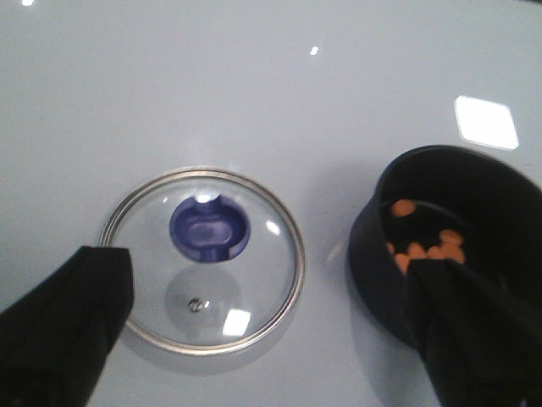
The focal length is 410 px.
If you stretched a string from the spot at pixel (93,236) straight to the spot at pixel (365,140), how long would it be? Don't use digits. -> Twenty-nine centimetres.
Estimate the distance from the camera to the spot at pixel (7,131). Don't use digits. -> Thirty-nine centimetres.
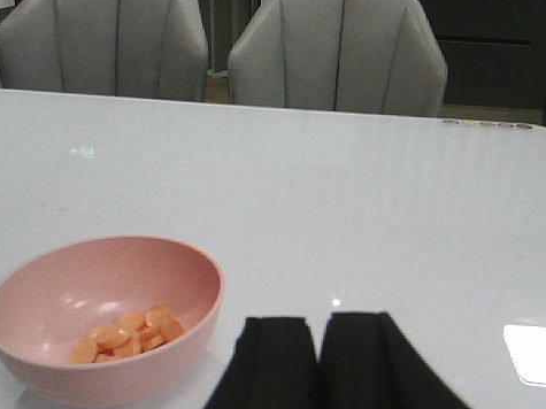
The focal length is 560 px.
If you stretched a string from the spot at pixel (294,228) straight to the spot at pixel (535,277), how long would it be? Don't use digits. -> Twenty-two centimetres.
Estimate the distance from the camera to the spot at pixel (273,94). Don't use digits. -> One hundred twenty-seven centimetres.
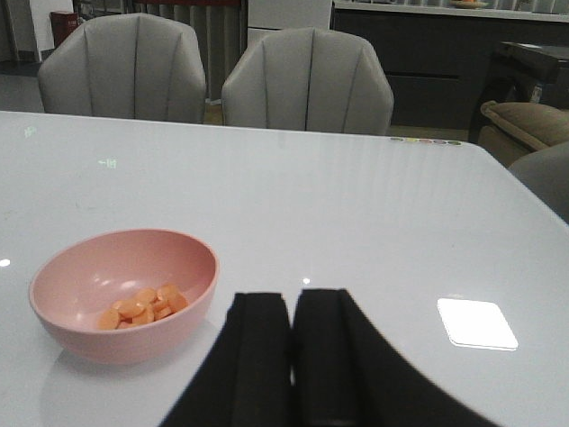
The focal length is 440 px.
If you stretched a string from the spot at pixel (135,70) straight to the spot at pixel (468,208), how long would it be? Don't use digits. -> One hundred nine centimetres.
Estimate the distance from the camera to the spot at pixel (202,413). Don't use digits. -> Seven centimetres.
